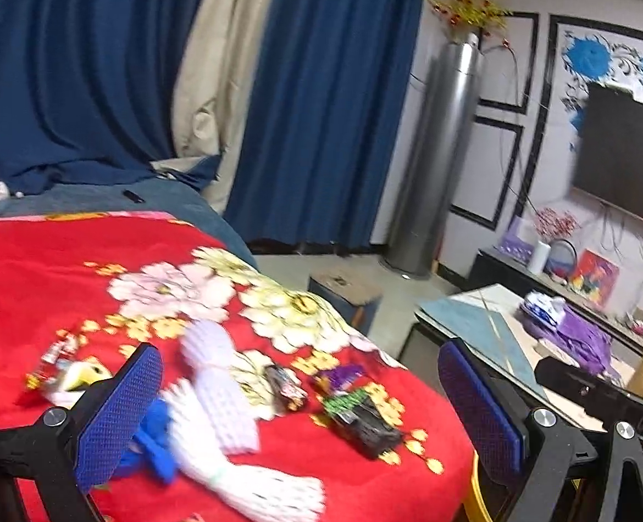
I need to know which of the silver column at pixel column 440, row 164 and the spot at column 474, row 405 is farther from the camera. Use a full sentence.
Depth comparison of the silver column at pixel column 440, row 164 and the spot at column 474, row 405: the farther is the silver column at pixel column 440, row 164.
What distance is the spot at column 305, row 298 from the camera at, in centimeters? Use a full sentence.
Looking through the camera, the spot at column 305, row 298 is about 46.8 cm away.
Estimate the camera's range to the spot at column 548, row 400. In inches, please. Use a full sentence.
The camera sees the spot at column 548, row 400 at a depth of 24.8 in.
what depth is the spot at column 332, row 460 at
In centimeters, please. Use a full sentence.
The spot at column 332, row 460 is at a depth of 24.4 cm.
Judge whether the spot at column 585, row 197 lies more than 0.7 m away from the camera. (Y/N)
Y.
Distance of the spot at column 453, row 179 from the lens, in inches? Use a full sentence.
The distance from the camera to the spot at column 453, row 179 is 89.4 in.
